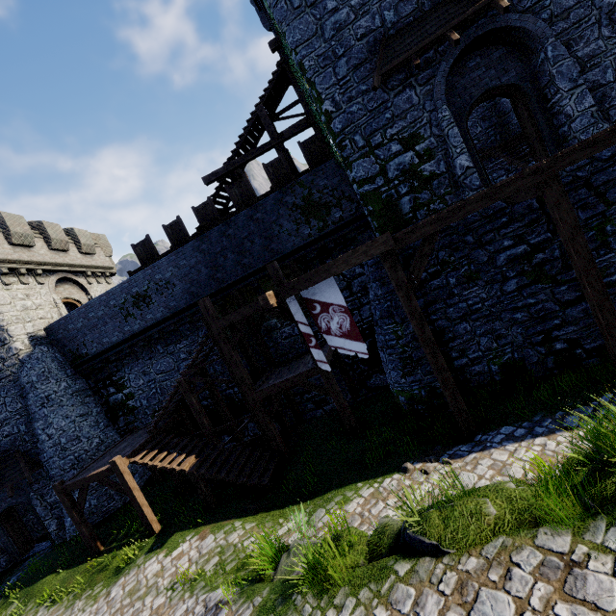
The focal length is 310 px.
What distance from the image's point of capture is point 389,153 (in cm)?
1040

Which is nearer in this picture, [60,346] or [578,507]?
[578,507]

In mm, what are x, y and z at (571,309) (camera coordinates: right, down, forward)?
(7746, 42, 9062)

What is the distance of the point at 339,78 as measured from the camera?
10.3m

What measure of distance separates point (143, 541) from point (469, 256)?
50.2ft

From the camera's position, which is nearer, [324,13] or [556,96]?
[556,96]

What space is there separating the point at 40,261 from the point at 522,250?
78.1 feet

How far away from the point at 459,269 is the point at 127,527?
1599cm

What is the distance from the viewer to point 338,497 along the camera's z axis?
8523 millimetres

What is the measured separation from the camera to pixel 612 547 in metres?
3.05

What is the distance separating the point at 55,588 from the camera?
1143 cm

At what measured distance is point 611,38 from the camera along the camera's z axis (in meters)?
8.49

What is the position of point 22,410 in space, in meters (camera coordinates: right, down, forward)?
(-14.35, 5.15, 15.48)

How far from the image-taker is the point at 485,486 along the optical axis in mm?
4648

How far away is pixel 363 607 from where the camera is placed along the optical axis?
4.21m

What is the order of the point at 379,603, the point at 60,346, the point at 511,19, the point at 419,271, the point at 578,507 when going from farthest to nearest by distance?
1. the point at 60,346
2. the point at 511,19
3. the point at 419,271
4. the point at 379,603
5. the point at 578,507

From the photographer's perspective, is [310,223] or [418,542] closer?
[418,542]

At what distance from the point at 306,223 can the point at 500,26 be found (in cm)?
851

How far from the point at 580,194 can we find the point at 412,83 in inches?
240

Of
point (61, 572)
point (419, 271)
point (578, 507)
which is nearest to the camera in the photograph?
point (578, 507)

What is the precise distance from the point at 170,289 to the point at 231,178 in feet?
20.4

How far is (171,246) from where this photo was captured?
15.7m

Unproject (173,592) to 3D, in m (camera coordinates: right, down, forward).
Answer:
(-3.55, 7.52, 8.14)
